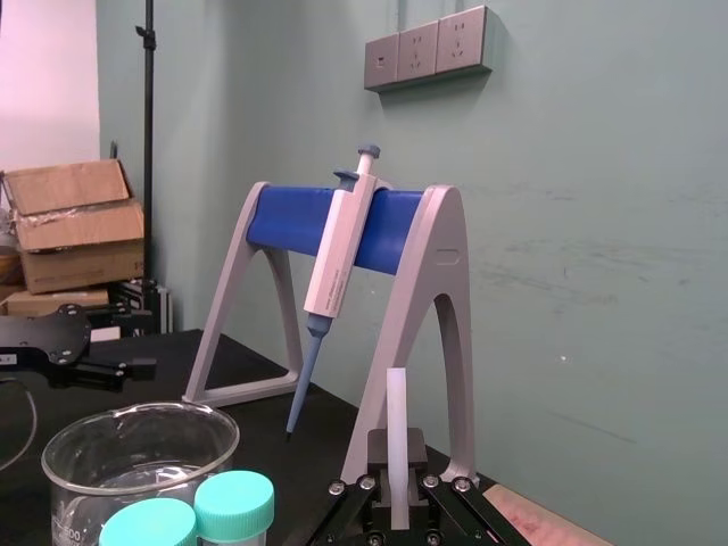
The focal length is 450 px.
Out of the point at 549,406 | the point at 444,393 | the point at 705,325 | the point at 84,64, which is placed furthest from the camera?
the point at 84,64

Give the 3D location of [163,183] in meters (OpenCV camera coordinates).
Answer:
(-0.789, -0.371, 1.713)

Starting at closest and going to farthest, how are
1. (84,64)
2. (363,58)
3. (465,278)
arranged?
(465,278), (363,58), (84,64)

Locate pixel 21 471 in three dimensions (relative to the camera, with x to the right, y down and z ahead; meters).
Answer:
(-0.305, 0.168, 0.390)

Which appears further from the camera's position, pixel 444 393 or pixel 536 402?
pixel 444 393

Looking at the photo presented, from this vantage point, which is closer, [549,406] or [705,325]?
[705,325]

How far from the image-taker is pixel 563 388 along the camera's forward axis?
0.66 metres

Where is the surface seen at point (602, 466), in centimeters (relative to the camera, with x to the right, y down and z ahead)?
(32.9, 26.3, 62.5)

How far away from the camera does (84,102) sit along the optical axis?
227.0 centimetres

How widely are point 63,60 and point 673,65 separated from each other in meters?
2.61

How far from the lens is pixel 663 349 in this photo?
56.4 cm

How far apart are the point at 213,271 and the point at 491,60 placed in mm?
1079

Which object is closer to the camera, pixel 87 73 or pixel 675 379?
pixel 675 379

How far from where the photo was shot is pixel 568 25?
62.2 cm

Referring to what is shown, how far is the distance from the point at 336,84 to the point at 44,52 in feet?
6.49

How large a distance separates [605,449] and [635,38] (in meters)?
0.55

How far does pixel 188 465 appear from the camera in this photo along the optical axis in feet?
0.90

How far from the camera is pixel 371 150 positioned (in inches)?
14.37

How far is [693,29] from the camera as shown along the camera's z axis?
0.53 metres

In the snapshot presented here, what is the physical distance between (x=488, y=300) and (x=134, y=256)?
150.9cm

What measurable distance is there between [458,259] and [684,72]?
0.43 metres

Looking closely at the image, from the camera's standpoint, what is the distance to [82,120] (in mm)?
2284

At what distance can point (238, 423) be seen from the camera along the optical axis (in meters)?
0.51
